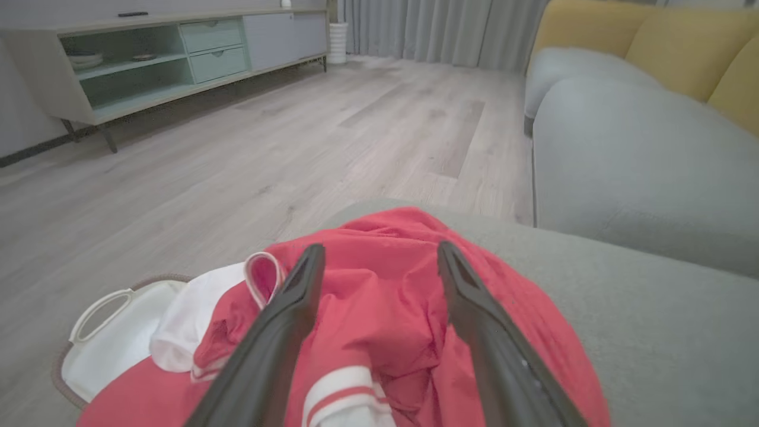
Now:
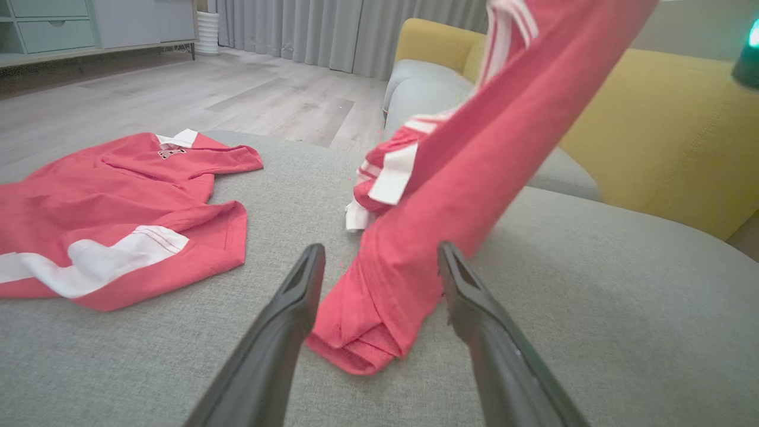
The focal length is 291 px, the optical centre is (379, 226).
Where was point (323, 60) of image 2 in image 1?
[446, 56]
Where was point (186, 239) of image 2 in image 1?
out of view
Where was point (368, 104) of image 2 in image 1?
[501, 103]
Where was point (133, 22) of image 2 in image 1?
[277, 43]
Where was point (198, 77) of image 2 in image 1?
[330, 90]
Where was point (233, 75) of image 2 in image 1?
[361, 84]
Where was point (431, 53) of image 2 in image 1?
[583, 36]
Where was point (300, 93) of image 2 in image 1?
[426, 98]
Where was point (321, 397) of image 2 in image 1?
out of view
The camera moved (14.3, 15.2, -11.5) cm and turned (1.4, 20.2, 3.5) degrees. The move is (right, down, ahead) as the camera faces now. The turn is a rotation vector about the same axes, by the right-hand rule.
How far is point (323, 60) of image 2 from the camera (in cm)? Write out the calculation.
In image 1: (446, 56)
Lens distortion: small
Without the rotation = (446, 56) rotated by (-1.4, -20.2, -3.5) degrees = (332, 67)
Disparity in x = 332 - 323 = 9 px, too small to triangulate
Depth ≈ 350.4 cm
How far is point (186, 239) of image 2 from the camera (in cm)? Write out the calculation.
In image 1: out of view, so can't triangulate
Depth ≈ 23.9 cm
